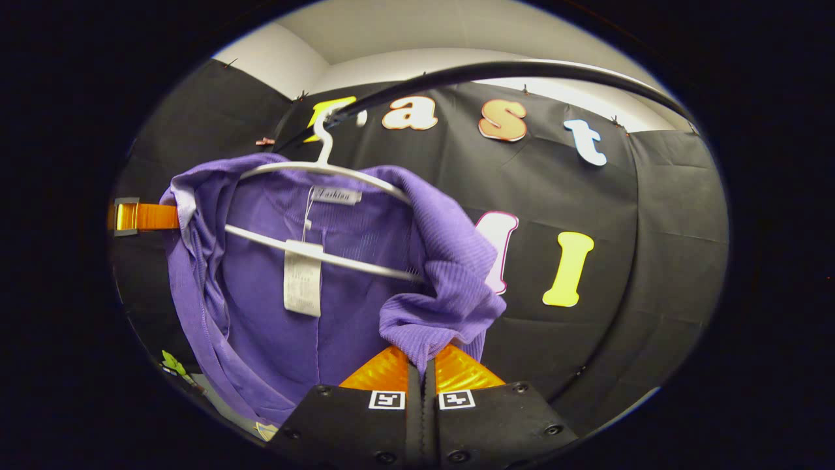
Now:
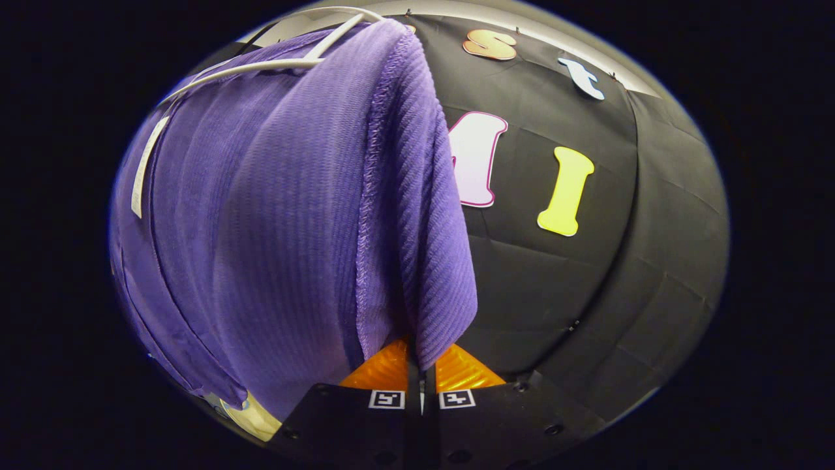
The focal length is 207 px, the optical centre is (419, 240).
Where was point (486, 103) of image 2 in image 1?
[501, 199]
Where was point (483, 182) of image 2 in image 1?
[497, 275]
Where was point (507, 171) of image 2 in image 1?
[517, 263]
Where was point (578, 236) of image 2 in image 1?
[579, 305]
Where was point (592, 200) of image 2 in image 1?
[591, 273]
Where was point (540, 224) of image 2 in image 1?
[545, 302]
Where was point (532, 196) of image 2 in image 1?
[538, 280]
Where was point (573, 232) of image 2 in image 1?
[574, 303]
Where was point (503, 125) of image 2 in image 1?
[515, 222]
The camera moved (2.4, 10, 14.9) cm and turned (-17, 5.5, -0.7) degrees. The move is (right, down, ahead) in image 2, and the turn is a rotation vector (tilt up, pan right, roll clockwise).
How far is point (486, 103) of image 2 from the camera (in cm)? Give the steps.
Same point in image 1: (501, 199)
Lens distortion: too large to triangulate
Estimated depth ≈ 42.7 cm
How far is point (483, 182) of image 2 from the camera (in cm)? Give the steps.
Same point in image 1: (497, 275)
Lens distortion: too large to triangulate
Estimated depth ≈ 48.7 cm
